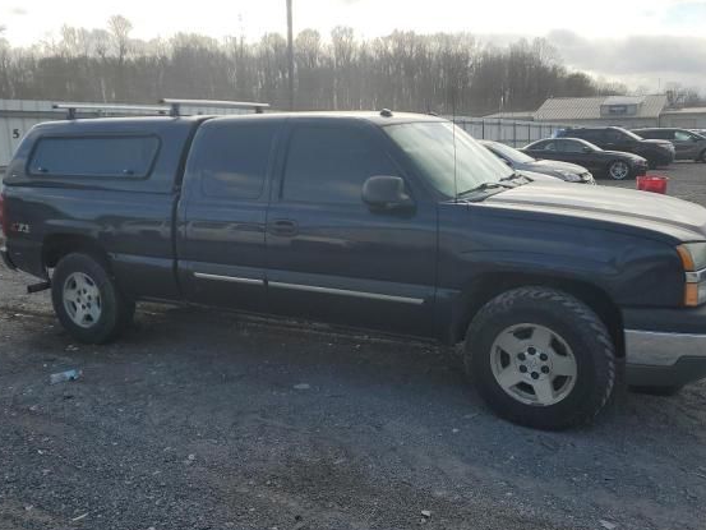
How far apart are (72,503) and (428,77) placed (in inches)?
2182

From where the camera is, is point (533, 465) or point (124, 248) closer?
point (533, 465)

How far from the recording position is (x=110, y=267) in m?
5.35

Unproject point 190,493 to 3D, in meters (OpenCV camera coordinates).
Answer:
(-0.83, 1.17, 3.23)

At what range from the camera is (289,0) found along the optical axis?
15506 mm

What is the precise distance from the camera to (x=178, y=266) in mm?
4962

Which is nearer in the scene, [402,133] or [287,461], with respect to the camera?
[287,461]

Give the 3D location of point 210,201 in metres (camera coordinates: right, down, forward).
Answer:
(-1.08, -0.48, 4.74)

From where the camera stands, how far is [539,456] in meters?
3.56

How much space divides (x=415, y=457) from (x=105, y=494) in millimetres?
1661

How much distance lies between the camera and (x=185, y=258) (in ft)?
16.1

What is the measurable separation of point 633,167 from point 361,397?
773 inches

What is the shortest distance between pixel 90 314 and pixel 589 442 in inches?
163

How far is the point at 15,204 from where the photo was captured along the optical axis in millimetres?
5693

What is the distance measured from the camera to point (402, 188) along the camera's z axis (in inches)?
157

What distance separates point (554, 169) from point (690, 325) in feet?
35.9

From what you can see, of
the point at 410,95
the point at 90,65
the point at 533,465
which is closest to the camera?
the point at 533,465

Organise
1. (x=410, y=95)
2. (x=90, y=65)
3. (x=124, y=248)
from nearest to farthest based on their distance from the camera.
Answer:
(x=124, y=248) → (x=90, y=65) → (x=410, y=95)

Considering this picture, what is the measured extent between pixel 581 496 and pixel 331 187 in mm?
2429

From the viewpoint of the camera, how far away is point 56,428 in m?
3.99

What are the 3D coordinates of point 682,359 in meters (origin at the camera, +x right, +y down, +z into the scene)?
(1.81, 0.52, 3.49)

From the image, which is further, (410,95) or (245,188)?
(410,95)

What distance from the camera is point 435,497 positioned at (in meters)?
3.19
